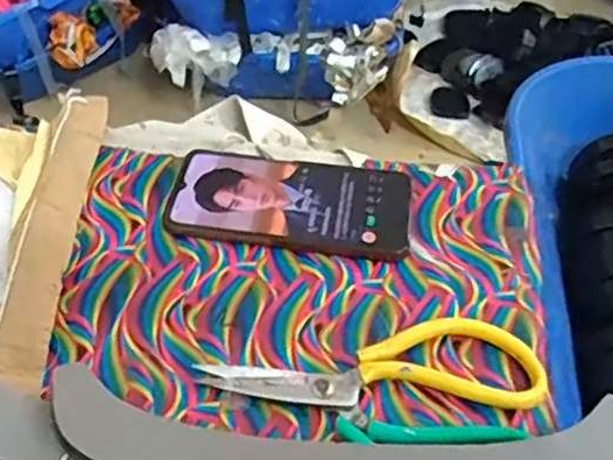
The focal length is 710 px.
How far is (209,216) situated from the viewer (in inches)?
18.70

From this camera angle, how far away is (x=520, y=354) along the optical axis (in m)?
0.408

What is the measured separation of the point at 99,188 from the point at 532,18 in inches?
63.46

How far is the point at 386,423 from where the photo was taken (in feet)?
1.265

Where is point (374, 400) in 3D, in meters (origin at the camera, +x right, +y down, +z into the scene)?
(0.037, 0.094, 0.397)

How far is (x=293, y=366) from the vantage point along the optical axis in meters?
0.413

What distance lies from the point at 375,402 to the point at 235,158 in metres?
0.206

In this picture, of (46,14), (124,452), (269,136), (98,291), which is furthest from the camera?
(46,14)

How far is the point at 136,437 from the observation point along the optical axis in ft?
1.154

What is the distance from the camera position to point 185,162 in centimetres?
51.2

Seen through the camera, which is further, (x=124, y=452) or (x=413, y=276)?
(x=413, y=276)

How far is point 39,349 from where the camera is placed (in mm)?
408

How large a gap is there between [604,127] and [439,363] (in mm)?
423

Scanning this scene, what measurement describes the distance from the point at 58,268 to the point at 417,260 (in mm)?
230

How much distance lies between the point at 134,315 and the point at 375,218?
0.168 meters

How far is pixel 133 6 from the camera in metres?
1.636

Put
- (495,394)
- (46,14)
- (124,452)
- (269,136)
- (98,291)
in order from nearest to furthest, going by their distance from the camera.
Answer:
(124,452), (495,394), (98,291), (269,136), (46,14)

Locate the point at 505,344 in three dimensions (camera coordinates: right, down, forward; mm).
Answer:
(114, 66, 416)

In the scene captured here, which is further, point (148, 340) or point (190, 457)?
point (148, 340)

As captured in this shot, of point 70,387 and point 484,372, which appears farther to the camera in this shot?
point 484,372

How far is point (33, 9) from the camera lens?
1.511 meters

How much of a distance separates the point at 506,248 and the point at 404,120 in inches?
45.60

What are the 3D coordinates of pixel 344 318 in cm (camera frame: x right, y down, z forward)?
(2.3, 5.3, 43.4)
